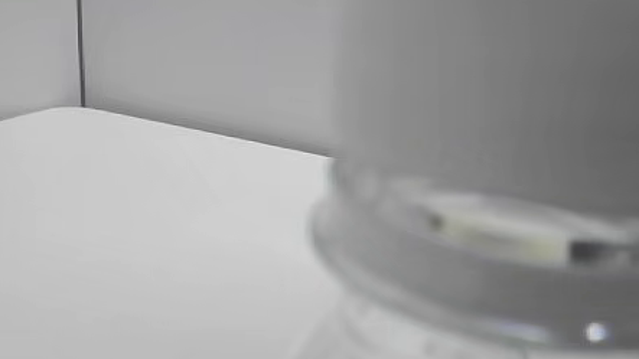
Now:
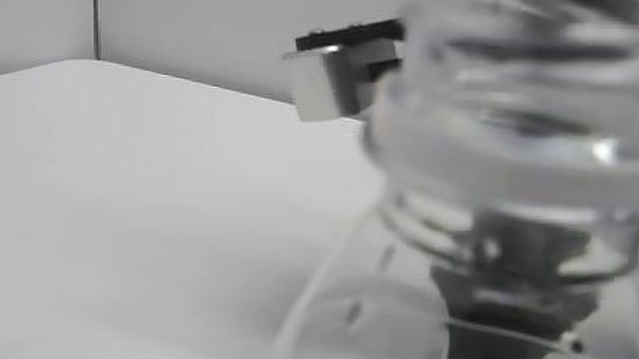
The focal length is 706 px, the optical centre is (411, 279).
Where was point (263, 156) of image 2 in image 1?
[250, 201]
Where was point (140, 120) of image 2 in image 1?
[124, 167]
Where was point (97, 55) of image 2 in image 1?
[82, 101]
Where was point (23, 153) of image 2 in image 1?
[1, 205]
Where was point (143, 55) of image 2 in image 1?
[129, 101]
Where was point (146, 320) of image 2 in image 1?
out of view
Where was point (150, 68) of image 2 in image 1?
[136, 114]
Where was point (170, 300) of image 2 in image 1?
out of view
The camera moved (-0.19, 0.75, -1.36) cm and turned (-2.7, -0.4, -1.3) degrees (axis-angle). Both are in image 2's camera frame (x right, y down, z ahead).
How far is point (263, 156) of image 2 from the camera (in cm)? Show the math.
Match in image 1: (250, 201)
Lens distortion: small
Without the rotation = (250, 201) rotated by (2.7, 0.4, 1.3) degrees = (256, 164)
Disparity in y = 164 − 156 = 8 px, too small to triangulate
Estimated depth ≈ 50.7 cm
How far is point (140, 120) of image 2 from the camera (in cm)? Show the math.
Match in image 1: (124, 167)
Lens distortion: small
Without the rotation = (124, 167) rotated by (2.7, 0.4, 1.3) degrees = (130, 126)
Disparity in x = 130 − 140 = -10 px
Pixels from centre = 130 − 411 = -281 px
Depth = (focal length × move right − pixels from centre × move ahead) / disparity = (706 × (-0.19) − (-281) × (-1.36)) / (-10) = (-134.14 − 382.16) / (-10) = -516.3 / (-10) = 51.6 cm
